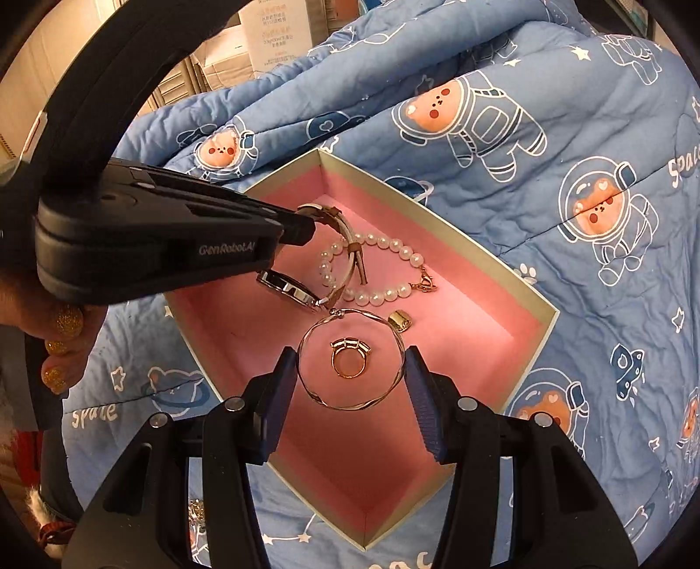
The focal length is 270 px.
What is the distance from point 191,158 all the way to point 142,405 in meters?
0.226

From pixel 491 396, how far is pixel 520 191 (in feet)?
0.479

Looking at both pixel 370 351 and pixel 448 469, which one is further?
pixel 370 351

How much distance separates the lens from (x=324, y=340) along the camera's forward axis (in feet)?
0.540

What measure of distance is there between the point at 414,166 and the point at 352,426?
0.189 meters

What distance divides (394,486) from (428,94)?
259 mm

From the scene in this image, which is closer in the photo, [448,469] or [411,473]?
[448,469]

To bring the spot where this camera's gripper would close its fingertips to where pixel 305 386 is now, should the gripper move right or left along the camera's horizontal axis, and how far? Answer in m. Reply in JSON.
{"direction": "left", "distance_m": 0.027}

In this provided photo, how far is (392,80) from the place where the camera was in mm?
176

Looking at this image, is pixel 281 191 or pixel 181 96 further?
pixel 181 96

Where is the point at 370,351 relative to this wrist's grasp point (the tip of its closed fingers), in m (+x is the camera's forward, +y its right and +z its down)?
(0.030, 0.012, 0.005)

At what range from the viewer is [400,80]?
180 mm

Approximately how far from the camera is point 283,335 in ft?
0.552

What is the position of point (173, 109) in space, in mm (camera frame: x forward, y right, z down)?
(197, -188, -185)

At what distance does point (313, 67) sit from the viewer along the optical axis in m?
0.177

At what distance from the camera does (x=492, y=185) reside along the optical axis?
17.0cm

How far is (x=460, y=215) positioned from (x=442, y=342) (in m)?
0.103

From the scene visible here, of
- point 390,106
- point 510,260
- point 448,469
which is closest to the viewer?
point 448,469

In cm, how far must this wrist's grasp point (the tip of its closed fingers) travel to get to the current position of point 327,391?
3.7

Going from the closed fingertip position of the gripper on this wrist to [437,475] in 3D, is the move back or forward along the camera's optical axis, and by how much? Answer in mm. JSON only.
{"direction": "back", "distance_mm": 42}

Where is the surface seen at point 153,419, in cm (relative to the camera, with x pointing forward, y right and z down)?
(6.0, -6.1, 4.3)

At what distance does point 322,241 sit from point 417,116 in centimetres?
12.0

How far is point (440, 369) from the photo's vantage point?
0.150 meters

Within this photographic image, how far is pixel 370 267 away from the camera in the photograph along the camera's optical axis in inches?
7.38

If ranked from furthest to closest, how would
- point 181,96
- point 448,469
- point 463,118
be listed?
point 181,96 → point 463,118 → point 448,469

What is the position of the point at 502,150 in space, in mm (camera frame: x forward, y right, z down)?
(151, 107, -93)

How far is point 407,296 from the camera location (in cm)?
17.3
